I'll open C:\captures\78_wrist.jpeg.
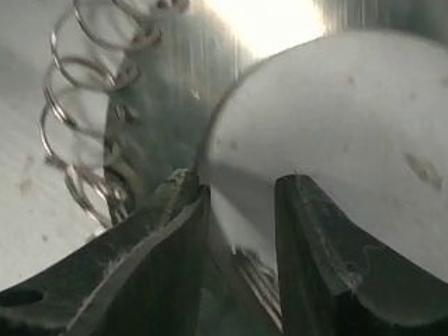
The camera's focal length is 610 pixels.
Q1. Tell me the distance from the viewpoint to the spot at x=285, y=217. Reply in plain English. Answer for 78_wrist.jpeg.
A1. Along the camera's viewing axis, the spot at x=285, y=217 is 11.2 centimetres out.

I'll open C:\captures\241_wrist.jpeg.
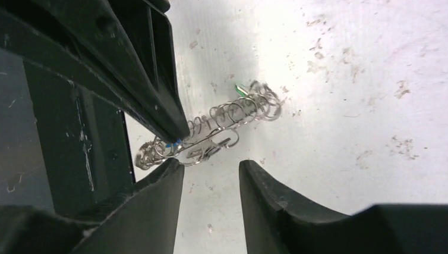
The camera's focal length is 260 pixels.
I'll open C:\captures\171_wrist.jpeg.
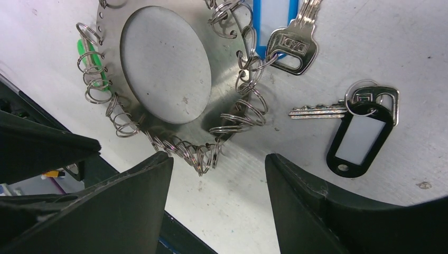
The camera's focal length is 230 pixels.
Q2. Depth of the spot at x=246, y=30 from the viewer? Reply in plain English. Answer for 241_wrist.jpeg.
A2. Judging by eye, the spot at x=246, y=30 is 32.0 centimetres from the camera.

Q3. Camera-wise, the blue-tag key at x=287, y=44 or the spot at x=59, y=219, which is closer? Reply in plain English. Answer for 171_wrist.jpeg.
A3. Comparing how far the blue-tag key at x=287, y=44 and the spot at x=59, y=219 are from the camera, the nearer is the spot at x=59, y=219.

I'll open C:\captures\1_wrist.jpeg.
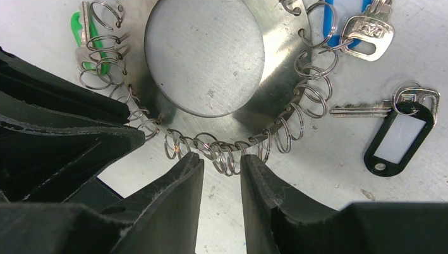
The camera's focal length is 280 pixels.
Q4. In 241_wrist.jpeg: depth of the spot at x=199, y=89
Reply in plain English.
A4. The photo places the spot at x=199, y=89 at a depth of 33.5 centimetres.

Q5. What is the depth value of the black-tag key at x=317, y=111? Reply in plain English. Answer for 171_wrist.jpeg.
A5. Judging by eye, the black-tag key at x=317, y=111 is 12.8 centimetres from the camera.

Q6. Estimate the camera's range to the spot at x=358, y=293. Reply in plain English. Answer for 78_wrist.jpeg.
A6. The estimated depth of the spot at x=358, y=293 from the camera is 7.5 centimetres.

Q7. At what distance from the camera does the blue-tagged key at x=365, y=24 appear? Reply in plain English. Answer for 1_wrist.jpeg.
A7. The distance between the lens and the blue-tagged key at x=365, y=24 is 13.8 centimetres.

